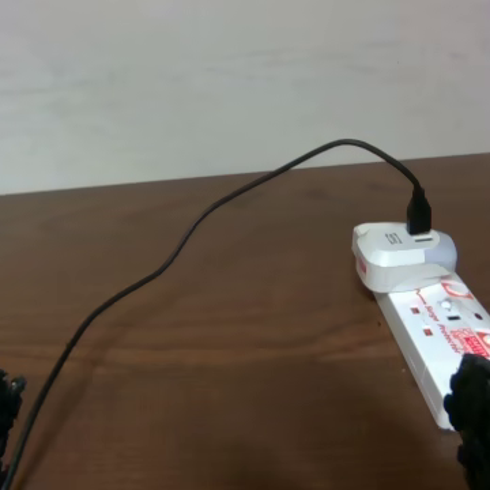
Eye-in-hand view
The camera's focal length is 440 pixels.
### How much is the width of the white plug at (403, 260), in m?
0.050

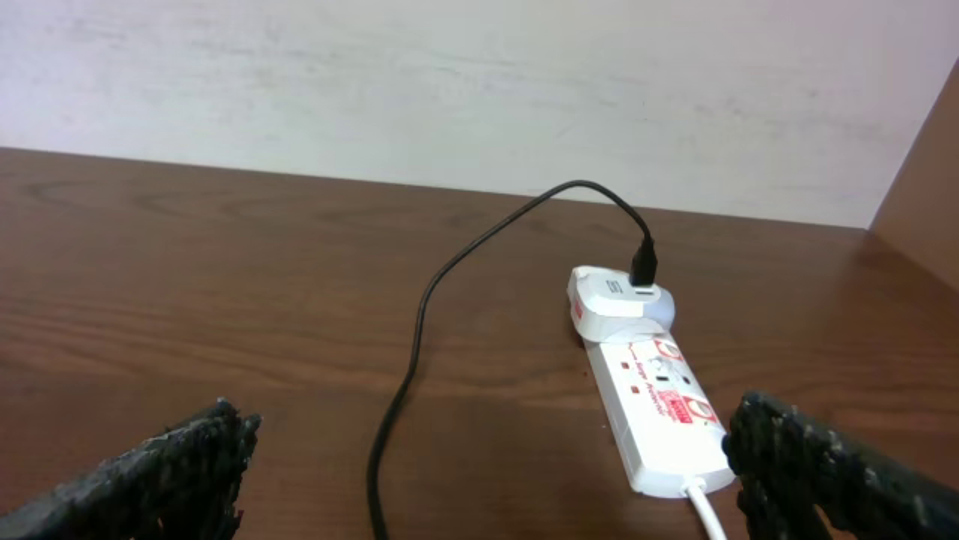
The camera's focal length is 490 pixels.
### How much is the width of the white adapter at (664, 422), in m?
0.064

